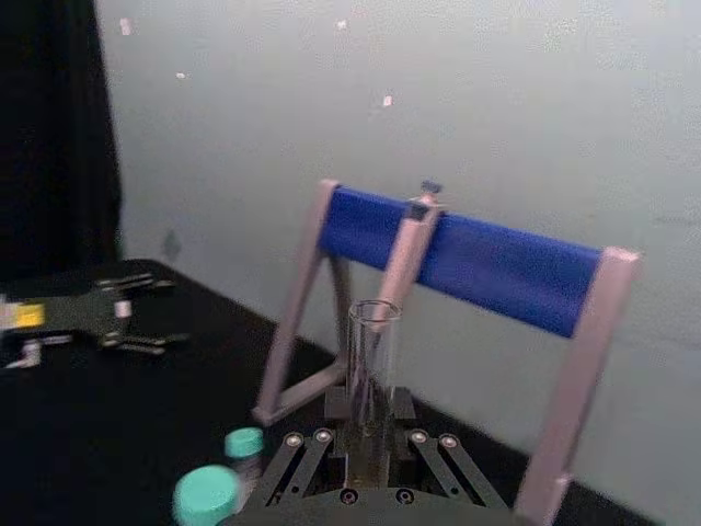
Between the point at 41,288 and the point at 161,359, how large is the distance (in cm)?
33.7

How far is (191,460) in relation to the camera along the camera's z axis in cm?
42.8

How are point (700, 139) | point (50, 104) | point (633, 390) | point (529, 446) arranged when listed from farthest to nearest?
point (50, 104) > point (529, 446) > point (633, 390) > point (700, 139)

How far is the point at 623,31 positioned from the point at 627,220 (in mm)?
162

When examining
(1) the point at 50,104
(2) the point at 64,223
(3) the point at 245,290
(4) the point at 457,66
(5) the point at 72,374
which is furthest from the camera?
(2) the point at 64,223

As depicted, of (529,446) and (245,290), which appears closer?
(529,446)

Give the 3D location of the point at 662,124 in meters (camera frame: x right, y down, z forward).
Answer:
(0.264, -0.117, 0.359)

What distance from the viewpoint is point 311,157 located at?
0.609 meters

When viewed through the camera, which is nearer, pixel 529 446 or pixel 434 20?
pixel 434 20

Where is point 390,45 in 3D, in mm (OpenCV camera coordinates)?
(49, -253, 498)

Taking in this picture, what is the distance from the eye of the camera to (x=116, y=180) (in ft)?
3.147

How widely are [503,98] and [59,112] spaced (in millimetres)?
896

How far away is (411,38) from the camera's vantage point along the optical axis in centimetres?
48.0

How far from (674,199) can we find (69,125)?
103.1 cm

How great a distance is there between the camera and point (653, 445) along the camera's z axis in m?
0.411

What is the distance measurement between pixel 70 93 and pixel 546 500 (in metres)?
1.038

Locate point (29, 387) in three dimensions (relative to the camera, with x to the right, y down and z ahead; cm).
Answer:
(-37.4, 14.5, 50.0)

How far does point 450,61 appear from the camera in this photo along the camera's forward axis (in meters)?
0.458

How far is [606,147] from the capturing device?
0.387m

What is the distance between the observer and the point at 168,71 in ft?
2.537

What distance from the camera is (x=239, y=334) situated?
0.676 metres

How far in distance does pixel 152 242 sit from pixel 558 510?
2.844ft

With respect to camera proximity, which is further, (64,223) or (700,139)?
(64,223)
